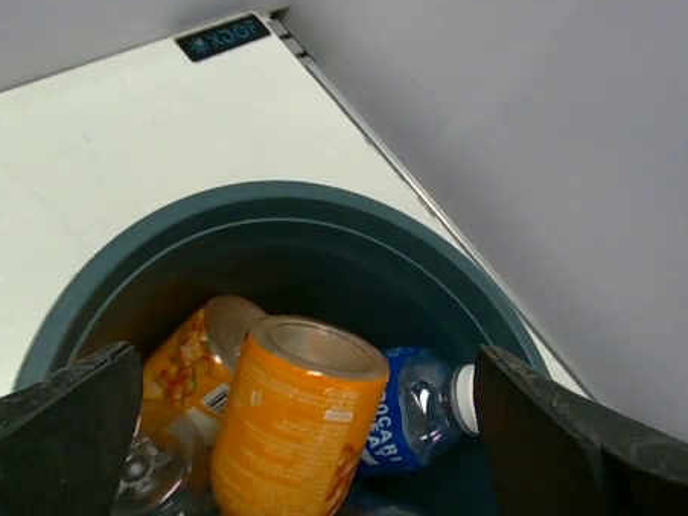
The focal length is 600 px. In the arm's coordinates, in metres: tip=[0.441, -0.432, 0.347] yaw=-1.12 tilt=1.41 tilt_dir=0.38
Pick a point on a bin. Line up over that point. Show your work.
Bin: at (323, 253)
Where the gripper would land: (187, 474)
Offset right in the image ≈ 0.047 m
Offset up in the image ≈ 0.104 m
Image right, in the arm's axes = (cos(yaw), sin(yaw)) = (cos(-1.12), sin(-1.12)) = (0.436, -0.900)
Image up, in the arm's axes = (-sin(yaw), cos(yaw)) = (0.900, 0.436)
Move = offset right × image right + offset up × image up = 0.047 × (0.436, -0.900) + 0.104 × (0.900, 0.436) = (0.114, 0.003) m
Goal = tip + move = (0.441, -0.432) + (0.114, 0.003) = (0.555, -0.429) m
Length of the move = √(0.114² + 0.003²) = 0.114 m
Already lined up (within 0.02 m)? 0.114 ≥ 0.02, so no
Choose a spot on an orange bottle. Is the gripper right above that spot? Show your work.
Orange bottle: at (309, 382)
Where the gripper would land: (187, 474)
Offset right in the image ≈ 0.028 m
Offset up in the image ≈ 0.022 m
Image right, in the arm's axes = (cos(yaw), sin(yaw)) = (cos(-1.12), sin(-1.12)) = (0.436, -0.900)
Image up, in the arm's axes = (-sin(yaw), cos(yaw)) = (0.900, 0.436)
Move = offset right × image right + offset up × image up = 0.028 × (0.436, -0.900) + 0.022 × (0.900, 0.436) = (0.032, -0.016) m
Goal = tip + move = (0.441, -0.432) + (0.032, -0.016) = (0.473, -0.448) m
Length of the move = √(0.032² + (-0.016)²) = 0.036 m
Lined up (within 0.02 m)? 0.036 ≥ 0.02, so no
